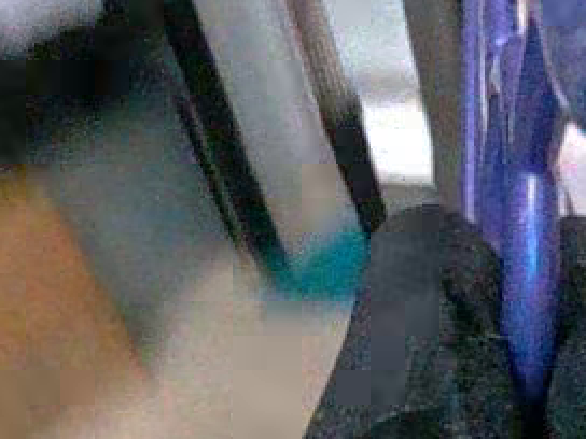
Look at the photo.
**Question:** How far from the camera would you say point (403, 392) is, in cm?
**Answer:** 6.4 centimetres.

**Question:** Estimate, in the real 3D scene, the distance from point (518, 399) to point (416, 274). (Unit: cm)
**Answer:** 1.4 centimetres.

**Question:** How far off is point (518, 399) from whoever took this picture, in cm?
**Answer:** 6.7 centimetres.

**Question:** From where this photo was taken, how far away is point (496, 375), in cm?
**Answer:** 6.6 centimetres.

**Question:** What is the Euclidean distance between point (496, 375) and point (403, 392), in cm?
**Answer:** 0.8 centimetres.

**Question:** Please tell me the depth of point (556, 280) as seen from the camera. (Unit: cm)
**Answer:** 7.4 centimetres.

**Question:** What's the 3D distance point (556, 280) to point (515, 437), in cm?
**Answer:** 1.7 centimetres.

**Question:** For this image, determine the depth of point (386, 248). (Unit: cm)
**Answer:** 8.1 centimetres.

